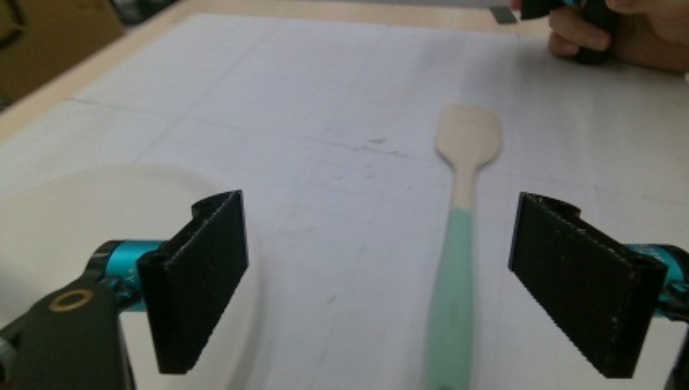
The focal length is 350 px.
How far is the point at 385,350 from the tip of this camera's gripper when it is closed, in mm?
78

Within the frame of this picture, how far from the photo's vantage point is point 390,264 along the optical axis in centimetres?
18.9

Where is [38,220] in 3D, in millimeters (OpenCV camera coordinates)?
(-188, 15, 214)

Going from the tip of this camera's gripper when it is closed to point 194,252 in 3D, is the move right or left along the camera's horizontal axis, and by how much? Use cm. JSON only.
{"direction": "left", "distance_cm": 4.2}

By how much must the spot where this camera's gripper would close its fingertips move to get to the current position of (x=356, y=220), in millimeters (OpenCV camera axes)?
(-3, 7, 97)

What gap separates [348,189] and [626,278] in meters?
0.172

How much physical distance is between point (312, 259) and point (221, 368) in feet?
0.227

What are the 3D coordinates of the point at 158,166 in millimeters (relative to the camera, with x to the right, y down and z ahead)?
(-127, -20, 240)

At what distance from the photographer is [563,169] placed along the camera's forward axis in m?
0.226

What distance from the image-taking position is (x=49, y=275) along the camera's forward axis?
186mm

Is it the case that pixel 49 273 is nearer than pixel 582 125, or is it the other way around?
pixel 49 273

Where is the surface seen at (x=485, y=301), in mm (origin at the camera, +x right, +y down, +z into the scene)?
(68, 52, 171)

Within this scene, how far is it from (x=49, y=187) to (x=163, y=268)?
236mm

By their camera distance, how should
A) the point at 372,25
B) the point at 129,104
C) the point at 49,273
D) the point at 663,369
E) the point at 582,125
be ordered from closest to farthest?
the point at 663,369, the point at 49,273, the point at 582,125, the point at 129,104, the point at 372,25

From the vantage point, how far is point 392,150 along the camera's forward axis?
250 mm

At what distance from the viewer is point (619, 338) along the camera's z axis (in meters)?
0.066

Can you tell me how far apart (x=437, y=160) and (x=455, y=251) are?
7.5 centimetres

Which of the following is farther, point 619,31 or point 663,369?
point 619,31

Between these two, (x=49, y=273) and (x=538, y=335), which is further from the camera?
(x=49, y=273)

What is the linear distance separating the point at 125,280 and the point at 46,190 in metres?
0.222

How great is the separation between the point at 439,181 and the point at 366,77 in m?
0.141

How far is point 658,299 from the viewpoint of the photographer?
0.222 ft

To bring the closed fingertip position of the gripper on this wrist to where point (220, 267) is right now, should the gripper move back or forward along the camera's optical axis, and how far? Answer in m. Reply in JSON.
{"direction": "back", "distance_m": 0.028}

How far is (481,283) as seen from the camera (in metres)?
0.177

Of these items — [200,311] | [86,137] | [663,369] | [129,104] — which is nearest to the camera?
[200,311]

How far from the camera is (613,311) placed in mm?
67

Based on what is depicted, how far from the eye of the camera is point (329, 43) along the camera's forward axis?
0.372 m
